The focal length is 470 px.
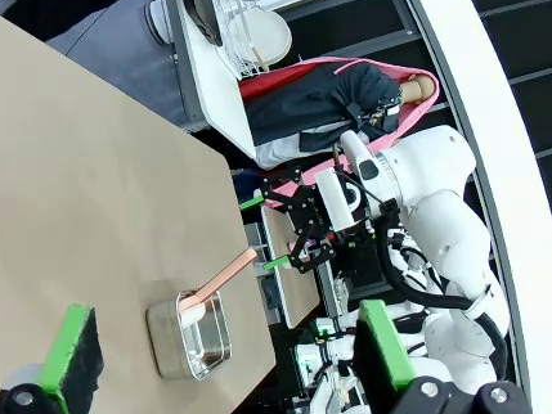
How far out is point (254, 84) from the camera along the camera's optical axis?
2.111 metres

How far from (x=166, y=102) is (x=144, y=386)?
284.3 centimetres

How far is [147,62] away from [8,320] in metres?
2.931

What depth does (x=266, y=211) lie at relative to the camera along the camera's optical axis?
7.515 ft

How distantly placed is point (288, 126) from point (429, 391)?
6.741ft

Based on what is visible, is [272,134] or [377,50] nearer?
[272,134]

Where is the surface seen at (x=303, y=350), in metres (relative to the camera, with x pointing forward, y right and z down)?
(2.134, 0.136, 0.673)

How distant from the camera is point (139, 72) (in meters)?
2.819

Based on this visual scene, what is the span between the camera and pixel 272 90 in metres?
2.139

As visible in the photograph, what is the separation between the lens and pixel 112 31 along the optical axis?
259.7 centimetres

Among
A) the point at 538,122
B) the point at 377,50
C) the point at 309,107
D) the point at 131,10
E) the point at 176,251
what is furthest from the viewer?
the point at 377,50

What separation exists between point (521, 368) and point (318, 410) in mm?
3306

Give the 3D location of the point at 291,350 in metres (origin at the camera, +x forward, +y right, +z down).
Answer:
(2.034, 0.078, 0.641)

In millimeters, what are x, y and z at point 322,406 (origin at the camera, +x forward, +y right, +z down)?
(2261, 256, 1027)

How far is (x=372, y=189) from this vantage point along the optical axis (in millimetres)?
602

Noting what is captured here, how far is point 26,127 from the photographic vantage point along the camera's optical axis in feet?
1.515

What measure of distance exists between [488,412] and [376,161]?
523 millimetres

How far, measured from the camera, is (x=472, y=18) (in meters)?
4.533

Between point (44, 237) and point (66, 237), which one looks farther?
point (66, 237)

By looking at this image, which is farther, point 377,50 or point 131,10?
point 377,50

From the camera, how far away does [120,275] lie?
22.96 inches

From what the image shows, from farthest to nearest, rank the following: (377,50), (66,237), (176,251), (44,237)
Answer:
1. (377,50)
2. (176,251)
3. (66,237)
4. (44,237)

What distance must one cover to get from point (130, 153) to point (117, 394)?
0.374 m
